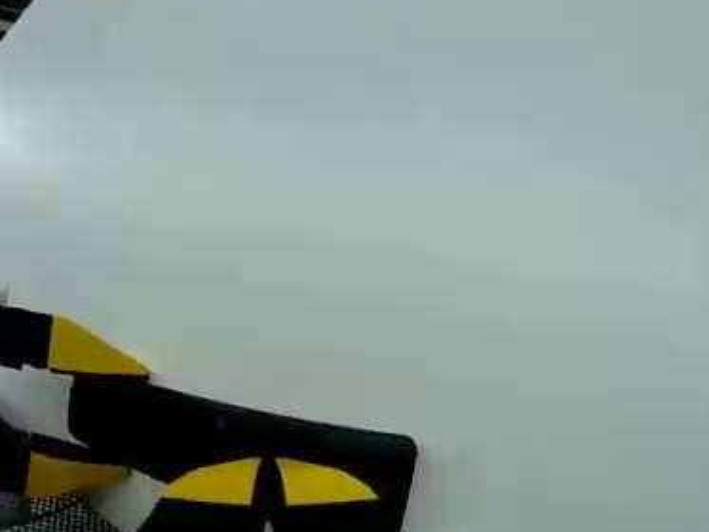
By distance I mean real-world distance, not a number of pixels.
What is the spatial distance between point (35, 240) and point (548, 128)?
0.981ft

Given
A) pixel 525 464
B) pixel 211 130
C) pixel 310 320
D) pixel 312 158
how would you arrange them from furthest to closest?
pixel 211 130 > pixel 312 158 > pixel 310 320 > pixel 525 464

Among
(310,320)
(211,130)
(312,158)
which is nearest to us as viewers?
(310,320)

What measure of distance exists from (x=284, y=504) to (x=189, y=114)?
0.199m

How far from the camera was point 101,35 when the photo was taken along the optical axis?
27.4 cm

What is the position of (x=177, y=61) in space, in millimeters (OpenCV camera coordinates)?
(-109, -137, 220)

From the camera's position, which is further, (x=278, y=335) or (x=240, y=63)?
(x=240, y=63)

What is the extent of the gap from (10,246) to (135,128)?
133 mm

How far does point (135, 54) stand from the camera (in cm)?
24.0

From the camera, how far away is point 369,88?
0.176 meters

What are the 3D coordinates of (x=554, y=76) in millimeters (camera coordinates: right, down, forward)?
(98, -87, 158)

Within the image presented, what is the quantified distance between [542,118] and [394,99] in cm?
6.7

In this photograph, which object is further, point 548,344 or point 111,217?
point 111,217

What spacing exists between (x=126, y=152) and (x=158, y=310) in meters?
0.107

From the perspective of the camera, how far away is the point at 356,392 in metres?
0.135

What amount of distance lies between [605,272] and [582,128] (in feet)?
0.208

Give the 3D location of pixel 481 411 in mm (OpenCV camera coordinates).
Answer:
(45, 47, 124)

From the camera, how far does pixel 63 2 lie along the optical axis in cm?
36.7

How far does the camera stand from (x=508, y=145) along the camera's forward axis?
15.2 centimetres

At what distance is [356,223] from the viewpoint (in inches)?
6.12

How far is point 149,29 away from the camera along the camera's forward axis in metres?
0.249

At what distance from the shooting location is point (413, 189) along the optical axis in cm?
15.5

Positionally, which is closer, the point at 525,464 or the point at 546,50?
the point at 525,464
